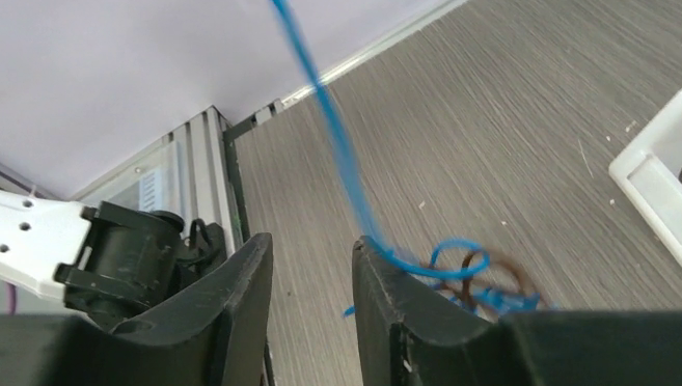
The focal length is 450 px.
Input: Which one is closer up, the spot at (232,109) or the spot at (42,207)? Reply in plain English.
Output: The spot at (232,109) and the spot at (42,207) differ in depth, and the closer of them is the spot at (42,207).
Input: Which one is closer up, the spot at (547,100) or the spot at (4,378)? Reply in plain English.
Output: The spot at (547,100) and the spot at (4,378) differ in depth, and the closer of them is the spot at (4,378).
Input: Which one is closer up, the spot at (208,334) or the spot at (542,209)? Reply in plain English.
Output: The spot at (208,334) and the spot at (542,209) differ in depth, and the closer of them is the spot at (208,334).
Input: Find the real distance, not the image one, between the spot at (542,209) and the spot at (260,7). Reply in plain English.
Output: The straight-line distance between the spot at (542,209) and the spot at (260,7) is 40 centimeters.
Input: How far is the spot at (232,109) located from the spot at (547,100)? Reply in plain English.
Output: Taking depth into account, the spot at (232,109) and the spot at (547,100) are 42 centimeters apart.
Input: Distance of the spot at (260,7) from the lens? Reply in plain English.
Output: The distance from the camera to the spot at (260,7) is 54 centimeters.
